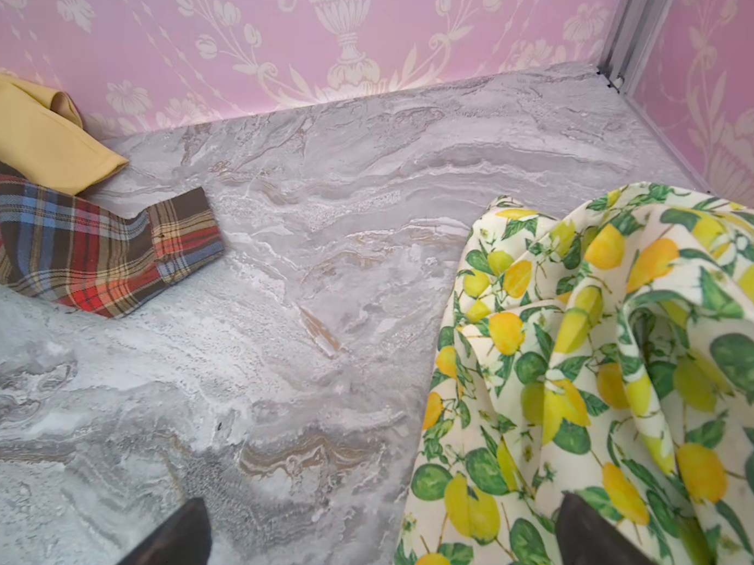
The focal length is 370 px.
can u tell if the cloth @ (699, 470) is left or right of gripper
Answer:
Right
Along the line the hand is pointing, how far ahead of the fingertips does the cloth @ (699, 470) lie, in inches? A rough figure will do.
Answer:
2 in
